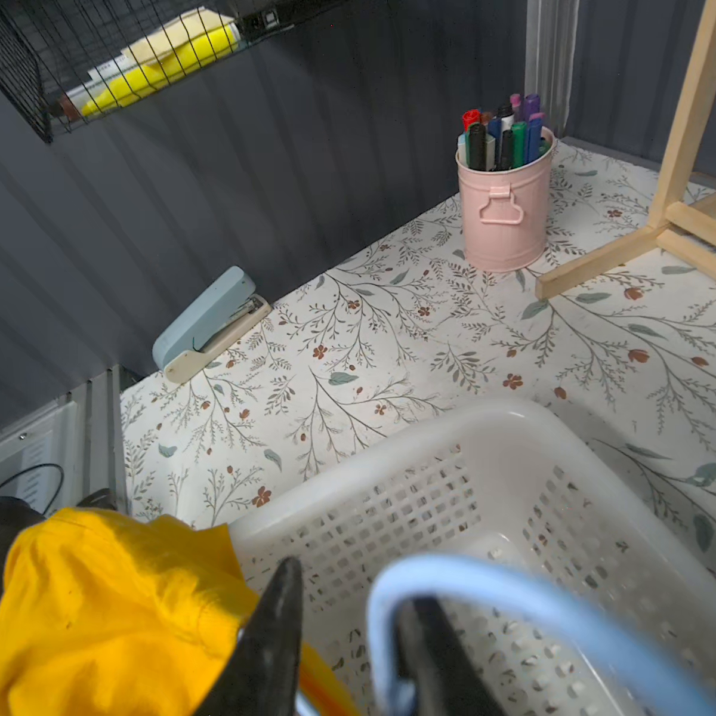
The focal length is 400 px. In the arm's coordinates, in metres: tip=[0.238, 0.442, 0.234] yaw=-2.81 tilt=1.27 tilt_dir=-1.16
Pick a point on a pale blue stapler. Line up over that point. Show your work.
Pale blue stapler: pixel (228, 309)
Where the gripper would land: (441, 709)
Gap right in the image ≈ -0.201 m
Gap up in the image ≈ 0.345 m
Image right, in the arm's axes = (cos(yaw), sin(yaw)) = (cos(-2.81), sin(-2.81)) = (-0.946, -0.326)
Image up, in the arm's axes = (-sin(yaw), cos(yaw)) = (0.326, -0.946)
Move = gap right × image right + gap up × image up = -0.201 × (-0.946, -0.326) + 0.345 × (0.326, -0.946) = (0.303, -0.261) m
New position = tip + move = (0.238, 0.442) + (0.303, -0.261) = (0.541, 0.181) m
Distance to move = √(0.303² + (-0.261)²) = 0.400 m
Lined up already (within 0.02 m)? 0.400 ≥ 0.02, so no
